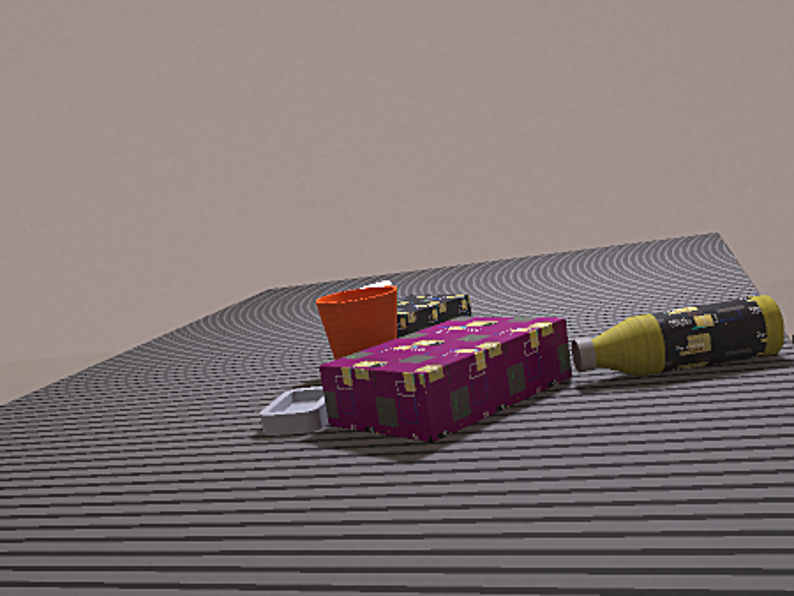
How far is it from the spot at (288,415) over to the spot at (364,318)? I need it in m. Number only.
0.178
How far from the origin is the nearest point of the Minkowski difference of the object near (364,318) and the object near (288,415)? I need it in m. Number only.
0.081
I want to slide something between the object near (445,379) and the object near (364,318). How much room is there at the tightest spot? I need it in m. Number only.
0.068
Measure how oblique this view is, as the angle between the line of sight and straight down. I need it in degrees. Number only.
82
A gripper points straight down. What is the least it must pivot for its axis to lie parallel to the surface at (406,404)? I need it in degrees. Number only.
0
